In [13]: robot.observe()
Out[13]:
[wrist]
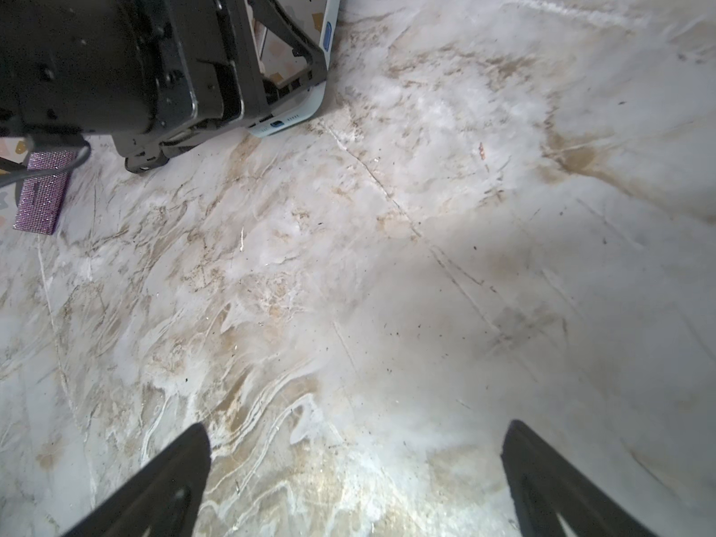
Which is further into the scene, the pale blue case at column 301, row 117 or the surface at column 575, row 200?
The pale blue case at column 301, row 117
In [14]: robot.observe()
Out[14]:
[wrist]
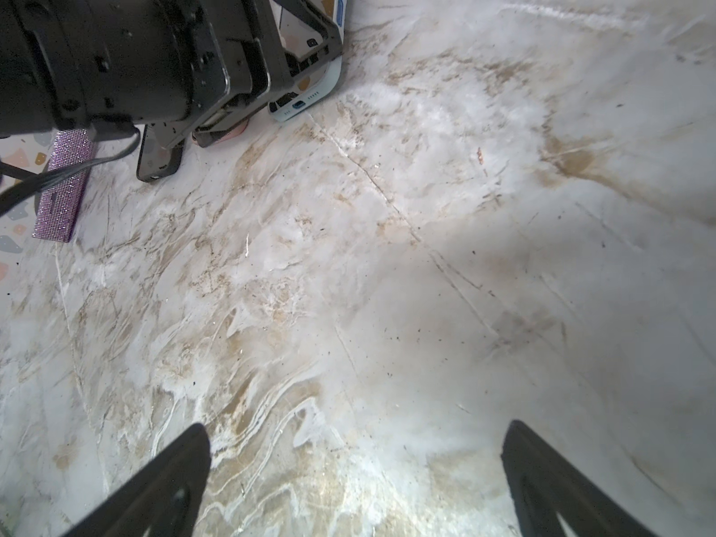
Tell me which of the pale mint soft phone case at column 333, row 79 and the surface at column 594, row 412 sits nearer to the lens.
The surface at column 594, row 412
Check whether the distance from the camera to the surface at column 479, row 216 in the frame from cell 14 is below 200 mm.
Yes
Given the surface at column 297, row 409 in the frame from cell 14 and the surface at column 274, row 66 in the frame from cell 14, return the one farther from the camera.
The surface at column 297, row 409 in the frame from cell 14
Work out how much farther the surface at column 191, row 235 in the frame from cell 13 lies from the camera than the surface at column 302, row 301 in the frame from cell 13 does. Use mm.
71 mm
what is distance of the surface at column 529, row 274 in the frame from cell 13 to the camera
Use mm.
139 mm
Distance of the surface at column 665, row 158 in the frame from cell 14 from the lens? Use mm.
122 mm
